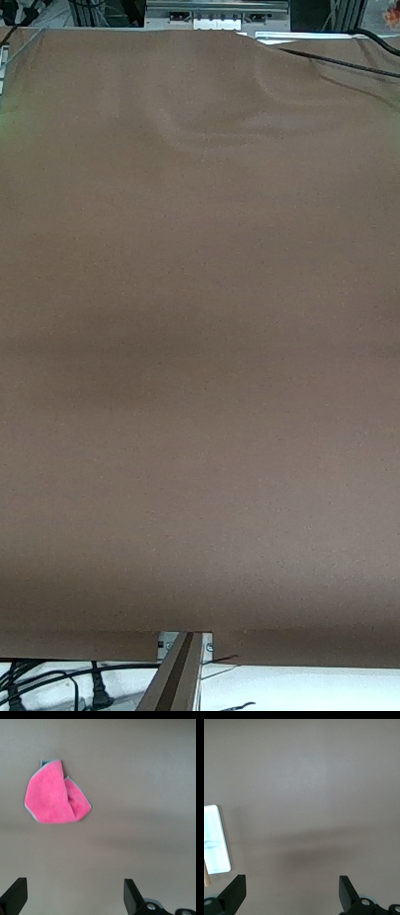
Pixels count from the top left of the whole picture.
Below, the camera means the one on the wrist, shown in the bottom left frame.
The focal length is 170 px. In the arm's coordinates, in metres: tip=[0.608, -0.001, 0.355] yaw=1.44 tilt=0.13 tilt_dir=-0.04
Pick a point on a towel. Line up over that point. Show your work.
Towel: pixel (56, 795)
Going straight down, the gripper lands at: (81, 813)
Gap right in the image ≈ -0.070 m
Gap up in the image ≈ 0.057 m
Image right, in the arm's axes = (cos(yaw), sin(yaw)) = (cos(1.44), sin(1.44)) = (0.130, 0.991)
Image up, in the arm's axes = (-sin(yaw), cos(yaw)) = (-0.991, 0.130)
Move = gap right × image right + gap up × image up = -0.070 × (0.130, 0.991) + 0.057 × (-0.991, 0.130) = (-0.066, -0.062) m
Goal = tip + move = (0.608, -0.001) + (-0.066, -0.062) = (0.542, -0.063) m
Length of the move = √((-0.066)² + (-0.062)²) = 0.091 m
Lined up to begin with (within 0.02 m)? 0.091 ≥ 0.02, so no
